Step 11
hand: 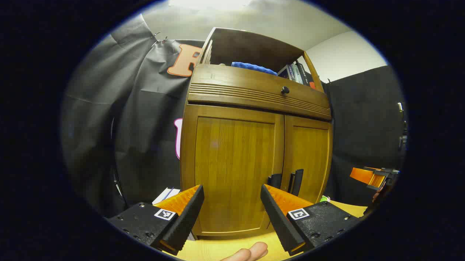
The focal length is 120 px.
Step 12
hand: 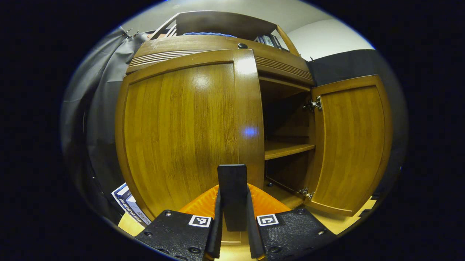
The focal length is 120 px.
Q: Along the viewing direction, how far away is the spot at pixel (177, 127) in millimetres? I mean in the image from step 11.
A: 583 mm
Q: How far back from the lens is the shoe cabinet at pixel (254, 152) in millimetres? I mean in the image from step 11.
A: 294 mm
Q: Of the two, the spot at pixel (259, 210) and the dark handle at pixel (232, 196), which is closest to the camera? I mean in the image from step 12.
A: the spot at pixel (259, 210)
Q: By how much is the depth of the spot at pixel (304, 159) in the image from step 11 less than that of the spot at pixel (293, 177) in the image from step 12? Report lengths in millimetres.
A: 63 mm
